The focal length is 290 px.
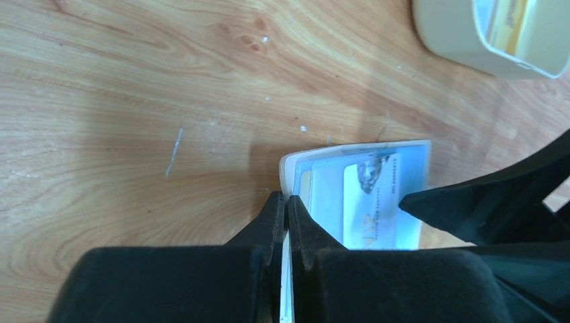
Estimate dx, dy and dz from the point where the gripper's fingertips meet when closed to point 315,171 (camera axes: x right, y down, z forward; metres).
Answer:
(0.015, -0.015, 0.016)

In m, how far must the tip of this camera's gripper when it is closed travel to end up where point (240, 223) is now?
0.03

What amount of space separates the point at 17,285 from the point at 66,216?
30mm

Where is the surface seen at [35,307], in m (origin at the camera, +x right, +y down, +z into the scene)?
(-0.100, 0.056, 0.113)

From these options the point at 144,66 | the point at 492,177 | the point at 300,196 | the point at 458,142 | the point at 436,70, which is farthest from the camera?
the point at 458,142

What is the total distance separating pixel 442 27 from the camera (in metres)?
0.18

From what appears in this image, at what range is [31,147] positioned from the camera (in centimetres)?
10.2

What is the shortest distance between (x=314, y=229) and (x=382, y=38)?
14.5 cm

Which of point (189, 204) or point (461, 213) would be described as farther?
point (461, 213)

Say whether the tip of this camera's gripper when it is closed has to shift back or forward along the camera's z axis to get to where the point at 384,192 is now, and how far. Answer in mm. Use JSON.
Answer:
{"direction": "forward", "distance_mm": 59}

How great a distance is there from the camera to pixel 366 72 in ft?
0.60

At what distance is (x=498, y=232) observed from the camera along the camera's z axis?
0.20 meters

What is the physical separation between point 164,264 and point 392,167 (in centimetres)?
19.8

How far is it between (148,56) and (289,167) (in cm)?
7.9

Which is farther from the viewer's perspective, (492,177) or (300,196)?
(492,177)

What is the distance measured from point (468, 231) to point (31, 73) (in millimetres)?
261

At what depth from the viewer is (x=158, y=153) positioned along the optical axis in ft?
0.41

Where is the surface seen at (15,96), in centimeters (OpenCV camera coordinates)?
(-9.4, -2.3, 9.8)

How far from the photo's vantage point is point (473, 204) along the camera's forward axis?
0.660ft

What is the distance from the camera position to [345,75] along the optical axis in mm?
175

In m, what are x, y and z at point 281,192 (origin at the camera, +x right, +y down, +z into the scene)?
(-0.004, 0.014, 0.148)

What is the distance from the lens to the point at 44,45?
99 millimetres

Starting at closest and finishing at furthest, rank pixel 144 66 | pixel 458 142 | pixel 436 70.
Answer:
pixel 144 66 < pixel 436 70 < pixel 458 142

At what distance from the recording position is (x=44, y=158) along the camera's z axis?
0.10 m

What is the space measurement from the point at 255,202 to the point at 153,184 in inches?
2.08

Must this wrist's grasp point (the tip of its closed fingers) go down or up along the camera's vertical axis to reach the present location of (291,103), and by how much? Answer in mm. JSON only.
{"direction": "up", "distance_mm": 51}

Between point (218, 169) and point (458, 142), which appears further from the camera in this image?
point (458, 142)
